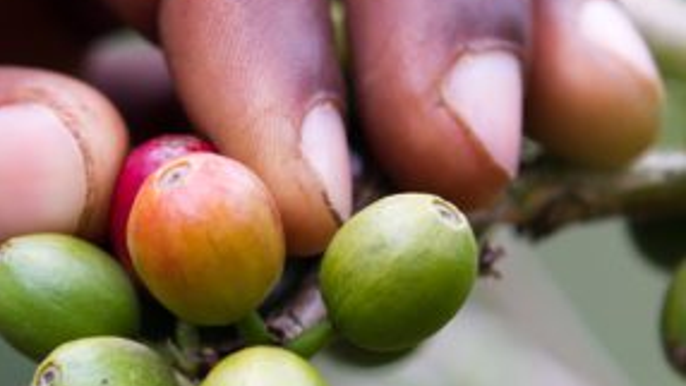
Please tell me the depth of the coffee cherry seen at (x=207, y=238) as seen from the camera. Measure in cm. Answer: 27.1
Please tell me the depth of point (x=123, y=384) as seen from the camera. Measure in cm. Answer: 27.0
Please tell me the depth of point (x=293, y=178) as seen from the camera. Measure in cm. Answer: 29.3
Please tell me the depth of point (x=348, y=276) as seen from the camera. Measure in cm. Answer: 27.3
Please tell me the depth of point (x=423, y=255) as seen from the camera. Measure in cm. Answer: 27.1
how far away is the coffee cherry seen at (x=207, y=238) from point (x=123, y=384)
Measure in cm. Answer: 1.5
